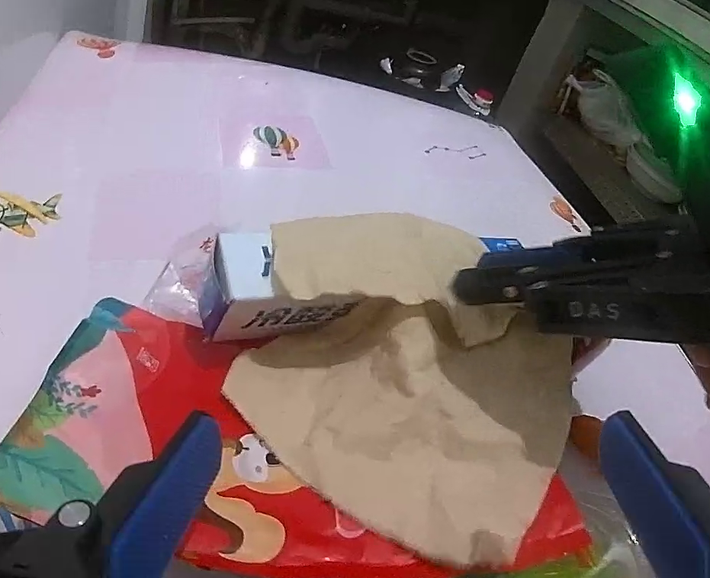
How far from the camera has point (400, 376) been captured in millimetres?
195

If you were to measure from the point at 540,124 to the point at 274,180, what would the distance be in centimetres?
92.3

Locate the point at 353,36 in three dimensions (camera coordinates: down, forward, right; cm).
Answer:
(-76.9, 129.5, -2.0)

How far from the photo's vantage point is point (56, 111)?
33.8 cm

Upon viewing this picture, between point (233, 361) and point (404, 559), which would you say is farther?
point (233, 361)

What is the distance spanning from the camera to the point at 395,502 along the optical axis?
0.522ft

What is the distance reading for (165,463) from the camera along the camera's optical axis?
0.092 m

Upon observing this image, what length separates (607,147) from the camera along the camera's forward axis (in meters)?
0.944

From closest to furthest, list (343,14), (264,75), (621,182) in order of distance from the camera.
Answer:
(264,75) → (621,182) → (343,14)

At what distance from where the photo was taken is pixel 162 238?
27.8 centimetres

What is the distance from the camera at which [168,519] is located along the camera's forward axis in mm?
86

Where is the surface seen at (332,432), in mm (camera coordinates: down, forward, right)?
(57, 184, -10)

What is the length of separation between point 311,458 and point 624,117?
3.429 ft

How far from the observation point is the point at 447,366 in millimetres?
200

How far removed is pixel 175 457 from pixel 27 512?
72mm

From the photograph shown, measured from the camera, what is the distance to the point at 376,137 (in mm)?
438

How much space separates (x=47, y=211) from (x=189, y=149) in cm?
12.6

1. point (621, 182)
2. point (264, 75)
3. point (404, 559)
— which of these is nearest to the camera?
point (404, 559)

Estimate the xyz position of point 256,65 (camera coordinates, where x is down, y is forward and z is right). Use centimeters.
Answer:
(-25.1, 48.5, -11.6)

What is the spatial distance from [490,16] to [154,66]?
1234mm

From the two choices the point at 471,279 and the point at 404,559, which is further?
the point at 471,279

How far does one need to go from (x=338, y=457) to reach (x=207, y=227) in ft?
0.601

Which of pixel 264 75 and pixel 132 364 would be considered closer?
pixel 132 364
